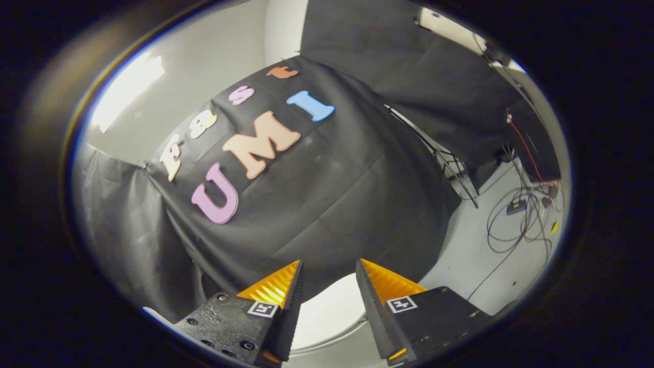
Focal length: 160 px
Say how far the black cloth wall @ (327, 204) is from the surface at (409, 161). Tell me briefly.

The distance of the black cloth wall @ (327, 204) from the surface at (409, 161) is about 48.4 cm.

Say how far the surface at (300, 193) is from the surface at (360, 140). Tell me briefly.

The distance of the surface at (300, 193) from the surface at (360, 140) is about 40.1 cm.

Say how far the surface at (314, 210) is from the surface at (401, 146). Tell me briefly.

The distance of the surface at (314, 210) from the surface at (401, 146) is about 57.2 cm.

